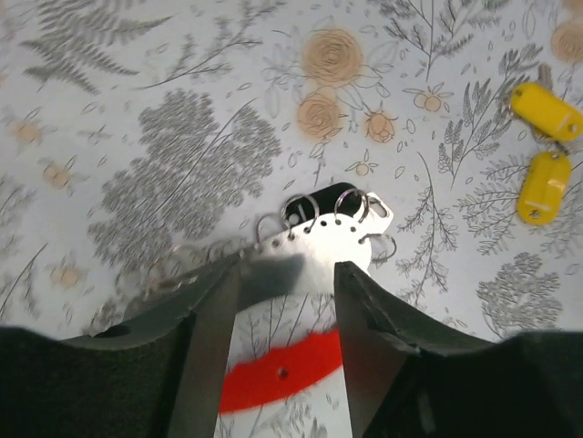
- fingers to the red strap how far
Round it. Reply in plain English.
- The red strap is 4 in away.
